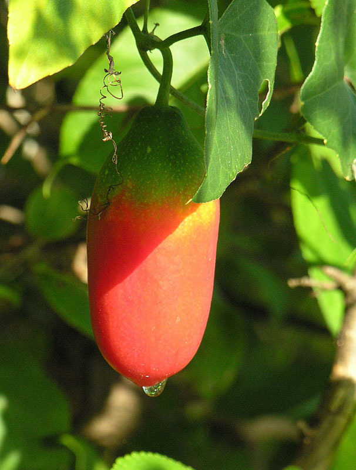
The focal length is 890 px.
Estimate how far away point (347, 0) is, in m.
0.181
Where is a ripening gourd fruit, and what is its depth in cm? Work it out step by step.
Pixel: (150, 251)
Opposite edges: (145, 385), (157, 107)
Apparent size = √((157 - 145)² + (385 - 107)²) = 278 px
Actual size ≈ 5.5 cm
Depth = focal length × actual size / apparent size = 890 × 5.5 / 278 = 17.6 cm
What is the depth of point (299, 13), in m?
0.240
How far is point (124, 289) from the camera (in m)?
0.176
